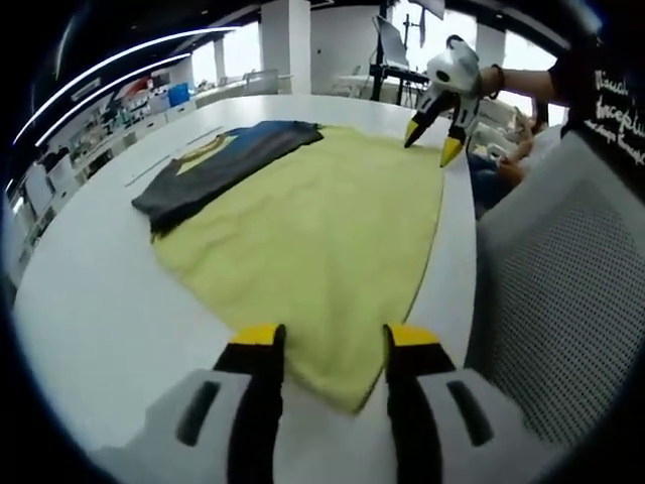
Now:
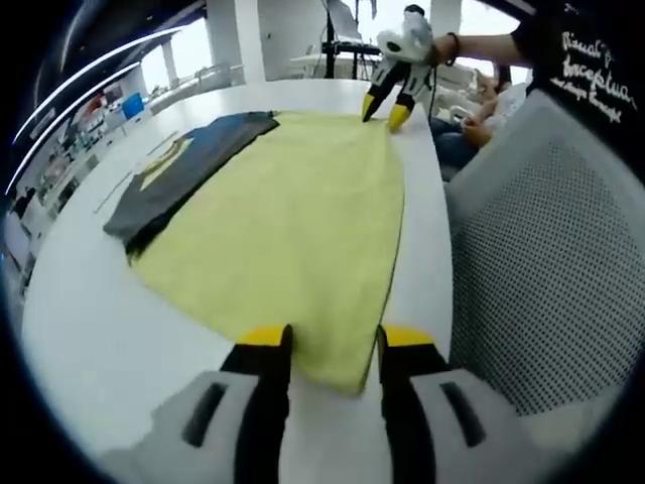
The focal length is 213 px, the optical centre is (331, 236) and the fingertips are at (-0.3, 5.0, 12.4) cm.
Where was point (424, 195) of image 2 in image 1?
[457, 224]
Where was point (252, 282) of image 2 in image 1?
[274, 281]
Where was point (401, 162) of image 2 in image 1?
[439, 191]
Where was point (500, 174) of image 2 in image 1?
[530, 213]
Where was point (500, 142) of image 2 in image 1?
[532, 182]
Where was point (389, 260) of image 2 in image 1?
[414, 281]
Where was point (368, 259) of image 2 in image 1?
[394, 277]
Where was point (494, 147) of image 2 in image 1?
[526, 187]
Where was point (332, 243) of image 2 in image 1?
[360, 256]
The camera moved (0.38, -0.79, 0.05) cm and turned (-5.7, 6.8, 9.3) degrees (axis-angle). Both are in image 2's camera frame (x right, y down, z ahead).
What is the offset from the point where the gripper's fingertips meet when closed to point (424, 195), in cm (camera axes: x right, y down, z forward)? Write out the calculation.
Match in image 1: (457, 224)
Lens distortion: too large to triangulate
Depth by eye ≈ 20.4 cm
Right of the camera ≈ 9.7 cm
Down from the camera ≈ -4.3 cm
From the fingertips = (right, down, depth) − fingertips = (9.7, -4.3, 20.4) − (-0.3, 5.0, 12.4) = (10.0, -9.3, 8.0) cm
Between the fingers? no
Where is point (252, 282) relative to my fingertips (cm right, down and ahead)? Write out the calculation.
Match in image 1: (274, 281)
Lens distortion: small
Without the rotation = (274, 281) rotated by (5.7, -6.8, -9.3) degrees = (254, 271)
Disparity in y = 271 − 282 = -11 px
Pixels from centre = 271 − 236 = 35 px
Depth = (focal length × move down − pixels from centre × move ahead) ÷ disparity = (213 × (-0.79) − 35 × 0.05) ÷ (-11) = (-168.27 − 1.75) ÷ (-11) = -170.02 ÷ (-11) = 15.5 cm
Right of the camera ≈ -6.2 cm
Down from the camera ≈ 3.6 cm
From the fingertips = (right, down, depth) − fingertips = (-6.2, 3.6, 15.5) − (-0.3, 5.0, 12.4) = (-5.9, -1.4, 3.1) cm
Between the fingers? no
